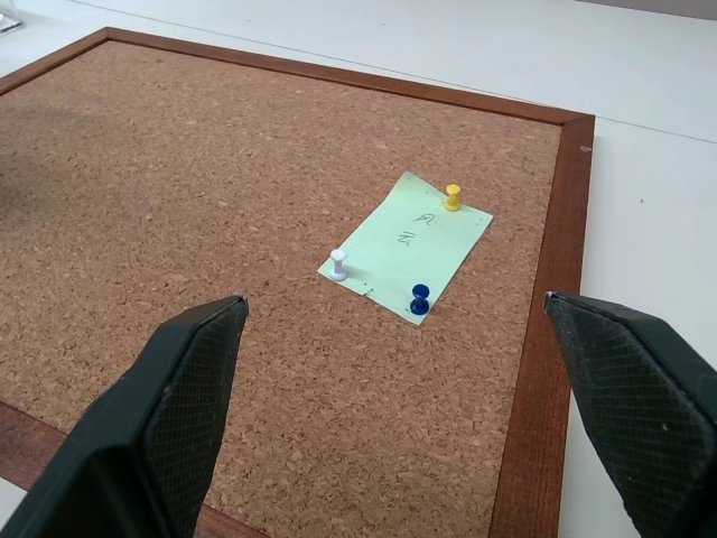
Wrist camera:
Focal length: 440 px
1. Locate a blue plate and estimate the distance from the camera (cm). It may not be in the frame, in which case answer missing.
missing
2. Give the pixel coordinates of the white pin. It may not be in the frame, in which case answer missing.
(337,266)
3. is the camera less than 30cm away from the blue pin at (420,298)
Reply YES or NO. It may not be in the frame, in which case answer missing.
YES
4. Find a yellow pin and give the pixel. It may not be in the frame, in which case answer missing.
(450,198)
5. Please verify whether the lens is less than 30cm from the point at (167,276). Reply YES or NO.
YES
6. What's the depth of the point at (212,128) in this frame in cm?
26.8
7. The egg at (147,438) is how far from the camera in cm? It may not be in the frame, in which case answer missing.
missing
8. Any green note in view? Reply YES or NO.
YES
